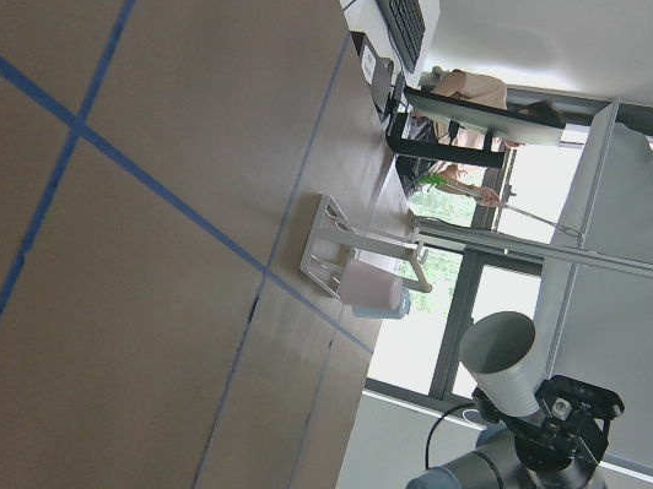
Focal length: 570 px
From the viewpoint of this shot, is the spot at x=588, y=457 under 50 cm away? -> No
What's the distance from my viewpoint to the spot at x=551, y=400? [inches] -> 26.9 in
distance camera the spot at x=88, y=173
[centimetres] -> 46.3 cm
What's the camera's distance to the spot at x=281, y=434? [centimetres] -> 99.5 cm
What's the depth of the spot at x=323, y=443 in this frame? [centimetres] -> 124.8 cm
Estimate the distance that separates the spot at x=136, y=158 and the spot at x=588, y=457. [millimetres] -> 639 mm
